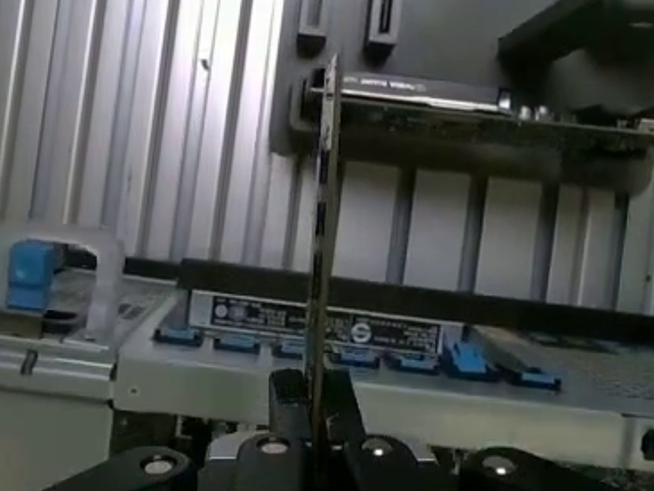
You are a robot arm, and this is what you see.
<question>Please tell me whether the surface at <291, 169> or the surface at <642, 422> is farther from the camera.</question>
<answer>In terms of distance to the camera, between the surface at <291, 169> and the surface at <642, 422> the larger belongs to the surface at <291, 169>.</answer>
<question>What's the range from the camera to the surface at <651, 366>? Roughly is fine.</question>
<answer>Looking through the camera, the surface at <651, 366> is about 33 cm away.</answer>
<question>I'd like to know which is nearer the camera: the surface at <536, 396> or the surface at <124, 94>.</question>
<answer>Of the surface at <536, 396> and the surface at <124, 94>, the shallower in depth is the surface at <536, 396>.</answer>
